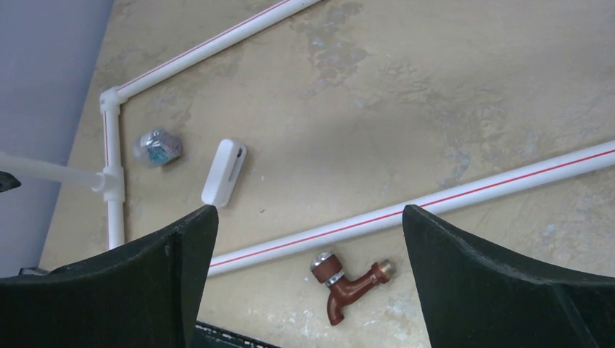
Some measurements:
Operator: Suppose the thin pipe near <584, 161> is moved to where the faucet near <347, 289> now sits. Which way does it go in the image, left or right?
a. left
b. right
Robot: a. left
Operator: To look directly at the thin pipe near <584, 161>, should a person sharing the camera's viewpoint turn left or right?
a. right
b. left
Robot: a. right
